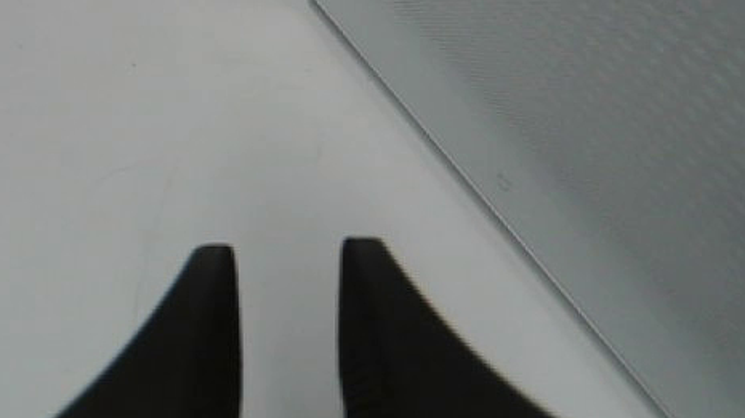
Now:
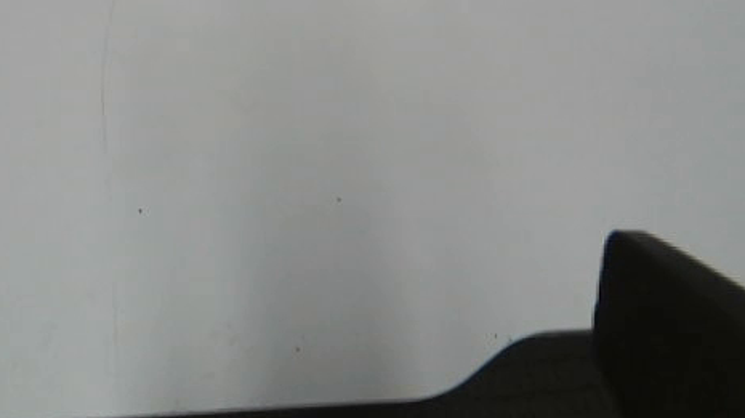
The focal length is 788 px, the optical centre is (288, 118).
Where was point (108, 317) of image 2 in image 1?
out of view
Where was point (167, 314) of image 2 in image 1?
out of view
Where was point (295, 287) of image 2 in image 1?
out of view
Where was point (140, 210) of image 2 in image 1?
out of view
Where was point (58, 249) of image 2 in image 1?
out of view
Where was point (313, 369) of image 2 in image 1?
out of view
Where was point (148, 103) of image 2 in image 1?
hidden
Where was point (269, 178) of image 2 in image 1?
out of view
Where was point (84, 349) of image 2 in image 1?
out of view
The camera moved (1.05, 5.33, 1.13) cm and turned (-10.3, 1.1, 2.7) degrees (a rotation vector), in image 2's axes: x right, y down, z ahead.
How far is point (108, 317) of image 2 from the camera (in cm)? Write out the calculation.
Match in image 1: out of view, so can't triangulate
Depth ≈ 34.2 cm
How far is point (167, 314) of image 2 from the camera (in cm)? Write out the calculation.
Match in image 1: out of view, so can't triangulate
Depth ≈ 34.4 cm
